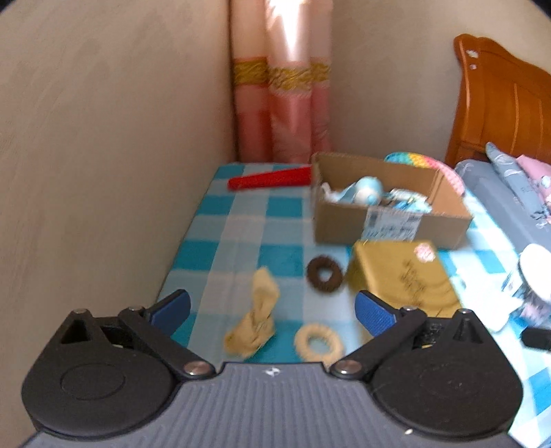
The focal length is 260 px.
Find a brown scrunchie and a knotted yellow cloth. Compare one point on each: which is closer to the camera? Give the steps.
Brown scrunchie: pixel (322, 262), depth ≈ 28.9 cm
Knotted yellow cloth: pixel (255, 328), depth ≈ 22.0 cm
Compare the depths: 22.0 < 28.9
Answer: knotted yellow cloth
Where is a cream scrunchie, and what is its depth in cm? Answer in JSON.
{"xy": [309, 332], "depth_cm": 22.6}
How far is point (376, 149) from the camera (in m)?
1.132
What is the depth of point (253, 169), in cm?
49.7
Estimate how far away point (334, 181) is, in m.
0.407
